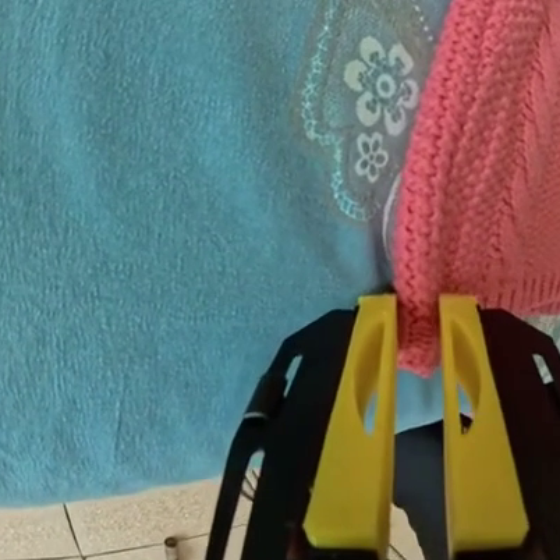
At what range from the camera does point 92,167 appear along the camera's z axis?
4.61 inches

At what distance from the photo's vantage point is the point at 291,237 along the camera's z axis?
155mm

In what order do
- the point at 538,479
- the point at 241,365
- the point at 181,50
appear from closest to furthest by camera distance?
1. the point at 538,479
2. the point at 181,50
3. the point at 241,365

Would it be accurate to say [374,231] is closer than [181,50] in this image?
No

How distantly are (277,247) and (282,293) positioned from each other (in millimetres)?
19

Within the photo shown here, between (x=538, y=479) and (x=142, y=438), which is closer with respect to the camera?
(x=538, y=479)

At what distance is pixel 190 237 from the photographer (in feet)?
0.45

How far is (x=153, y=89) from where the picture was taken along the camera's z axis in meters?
0.12

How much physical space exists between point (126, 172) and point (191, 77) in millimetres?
36

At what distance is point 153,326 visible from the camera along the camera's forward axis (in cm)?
14.1

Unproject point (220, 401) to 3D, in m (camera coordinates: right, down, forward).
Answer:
(-0.027, 0.050, 0.162)

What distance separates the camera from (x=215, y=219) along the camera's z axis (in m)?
0.14

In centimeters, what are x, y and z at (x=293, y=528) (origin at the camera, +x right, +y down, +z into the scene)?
(0.0, 4.4, 6.2)

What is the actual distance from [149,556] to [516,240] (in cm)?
122.0

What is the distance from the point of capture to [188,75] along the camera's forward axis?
0.12 meters

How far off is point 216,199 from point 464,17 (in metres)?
0.13

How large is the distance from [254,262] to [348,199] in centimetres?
4.8

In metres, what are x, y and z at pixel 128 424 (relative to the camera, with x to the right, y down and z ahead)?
(-0.063, 0.054, 0.148)

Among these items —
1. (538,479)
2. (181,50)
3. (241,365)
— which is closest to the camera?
(538,479)

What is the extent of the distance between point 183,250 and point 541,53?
21.1cm

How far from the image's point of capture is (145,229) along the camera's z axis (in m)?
0.13

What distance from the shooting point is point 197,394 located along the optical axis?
6.18 inches
